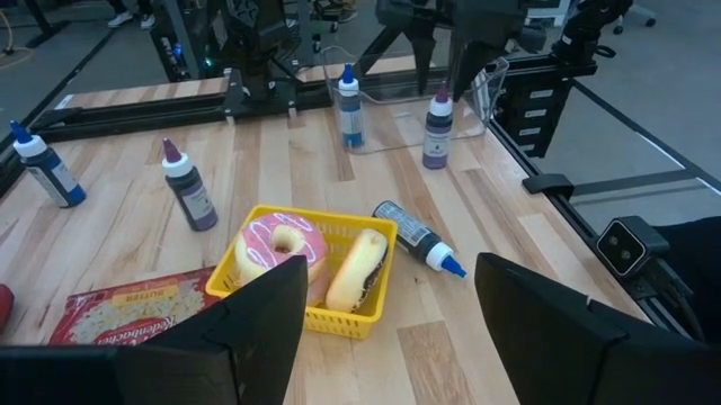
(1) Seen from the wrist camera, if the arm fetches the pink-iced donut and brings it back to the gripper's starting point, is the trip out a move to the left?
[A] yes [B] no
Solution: A
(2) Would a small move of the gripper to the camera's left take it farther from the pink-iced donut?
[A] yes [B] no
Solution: B
